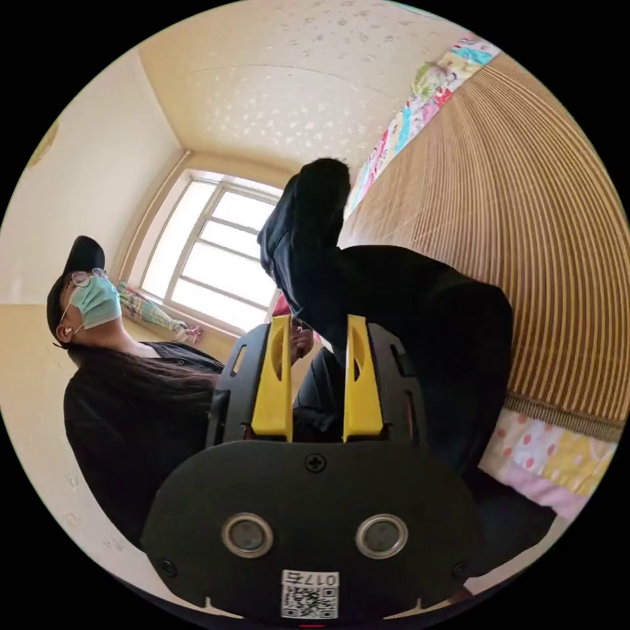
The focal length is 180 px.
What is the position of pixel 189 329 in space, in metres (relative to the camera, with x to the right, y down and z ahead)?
(-1.542, 0.097, 1.954)

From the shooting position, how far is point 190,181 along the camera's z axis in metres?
2.017

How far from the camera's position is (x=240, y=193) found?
7.089 ft

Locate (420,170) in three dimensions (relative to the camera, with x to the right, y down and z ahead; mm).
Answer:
(342, -488, 419)

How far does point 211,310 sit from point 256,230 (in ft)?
4.021

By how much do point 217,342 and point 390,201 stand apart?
2296mm

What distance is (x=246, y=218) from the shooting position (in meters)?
2.211

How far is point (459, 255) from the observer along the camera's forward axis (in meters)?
0.245

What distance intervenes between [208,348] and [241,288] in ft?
2.901

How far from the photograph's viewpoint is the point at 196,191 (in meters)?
2.057

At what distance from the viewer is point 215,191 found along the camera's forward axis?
6.828ft

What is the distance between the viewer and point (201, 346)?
2075 mm

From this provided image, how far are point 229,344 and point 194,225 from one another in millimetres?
1780

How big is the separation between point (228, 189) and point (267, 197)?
2.143 feet

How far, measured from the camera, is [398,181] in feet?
1.885

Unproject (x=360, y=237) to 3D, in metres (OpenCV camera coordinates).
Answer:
(0.228, -0.422, 0.865)

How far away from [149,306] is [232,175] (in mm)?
2029

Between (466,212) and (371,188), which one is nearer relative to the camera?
(466,212)

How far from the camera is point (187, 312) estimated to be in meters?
2.150

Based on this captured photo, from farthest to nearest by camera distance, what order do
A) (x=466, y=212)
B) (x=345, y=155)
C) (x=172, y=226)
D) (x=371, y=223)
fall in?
(x=172, y=226), (x=345, y=155), (x=371, y=223), (x=466, y=212)

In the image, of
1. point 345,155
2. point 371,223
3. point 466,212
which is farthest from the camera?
point 345,155

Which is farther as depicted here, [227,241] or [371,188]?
[227,241]

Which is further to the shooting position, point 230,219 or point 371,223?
point 230,219
